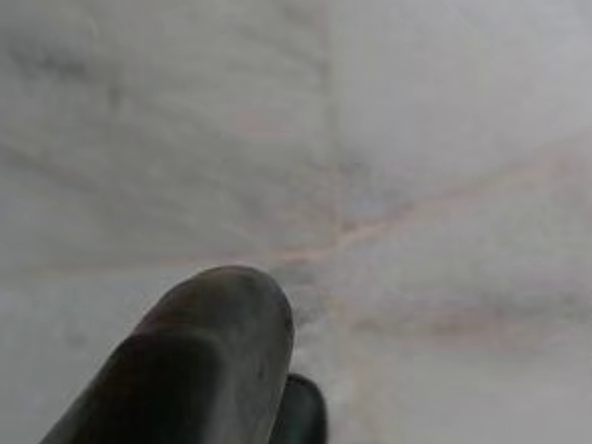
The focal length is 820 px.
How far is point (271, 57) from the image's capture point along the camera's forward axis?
0.677m

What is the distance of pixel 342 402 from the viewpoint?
2.127 ft

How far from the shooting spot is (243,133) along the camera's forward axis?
0.674 meters

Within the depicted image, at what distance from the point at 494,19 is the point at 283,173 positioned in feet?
0.714

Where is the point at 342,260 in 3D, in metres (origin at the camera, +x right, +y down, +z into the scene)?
(0.038, 0.032, 0.656)

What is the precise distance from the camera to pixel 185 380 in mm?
70

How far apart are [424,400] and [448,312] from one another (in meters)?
0.074

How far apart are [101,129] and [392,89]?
0.238 meters

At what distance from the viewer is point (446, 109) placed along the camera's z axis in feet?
2.162

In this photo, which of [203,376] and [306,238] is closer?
[203,376]

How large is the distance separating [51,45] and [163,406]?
67.4 cm

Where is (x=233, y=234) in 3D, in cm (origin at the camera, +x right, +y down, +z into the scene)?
(-4.9, 1.1, 66.7)

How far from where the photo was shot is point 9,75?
697 mm

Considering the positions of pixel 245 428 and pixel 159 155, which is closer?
pixel 245 428

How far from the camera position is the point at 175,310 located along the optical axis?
84 millimetres

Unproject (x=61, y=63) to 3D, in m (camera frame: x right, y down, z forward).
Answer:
(-0.188, -0.128, 0.693)

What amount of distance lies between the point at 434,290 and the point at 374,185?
0.098 meters

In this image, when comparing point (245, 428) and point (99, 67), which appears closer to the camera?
point (245, 428)

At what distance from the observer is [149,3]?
691 millimetres

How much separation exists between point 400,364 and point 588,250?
181 millimetres

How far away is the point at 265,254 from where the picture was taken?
0.663 m
